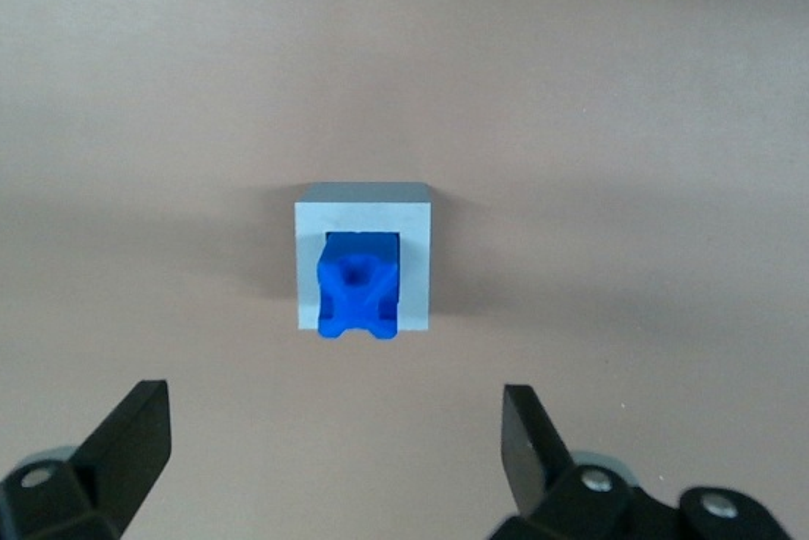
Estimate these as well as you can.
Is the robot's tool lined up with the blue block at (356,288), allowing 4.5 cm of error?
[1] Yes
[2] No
[1] Yes
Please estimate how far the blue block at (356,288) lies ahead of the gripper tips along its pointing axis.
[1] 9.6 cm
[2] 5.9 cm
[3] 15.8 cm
[3] 15.8 cm
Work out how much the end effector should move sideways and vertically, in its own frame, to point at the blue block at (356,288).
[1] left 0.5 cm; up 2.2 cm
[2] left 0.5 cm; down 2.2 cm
[2] left 0.5 cm; down 2.2 cm
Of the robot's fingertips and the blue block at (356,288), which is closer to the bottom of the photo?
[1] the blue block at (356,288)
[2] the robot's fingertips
[2] the robot's fingertips
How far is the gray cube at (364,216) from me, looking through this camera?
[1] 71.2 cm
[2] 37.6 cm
[2] 37.6 cm
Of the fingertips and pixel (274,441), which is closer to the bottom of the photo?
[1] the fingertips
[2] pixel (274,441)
[2] pixel (274,441)
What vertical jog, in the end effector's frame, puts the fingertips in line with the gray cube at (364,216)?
Up 0.6 cm
